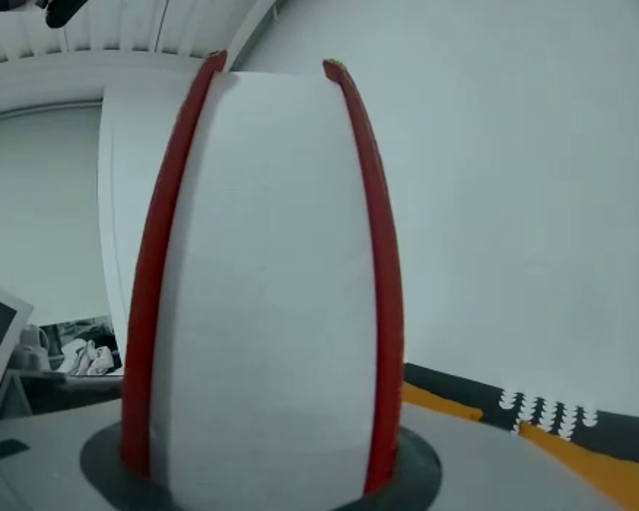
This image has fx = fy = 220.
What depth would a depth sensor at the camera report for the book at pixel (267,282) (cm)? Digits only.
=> 6.2
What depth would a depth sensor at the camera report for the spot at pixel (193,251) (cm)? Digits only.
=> 5.8
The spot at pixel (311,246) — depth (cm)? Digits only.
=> 7.0
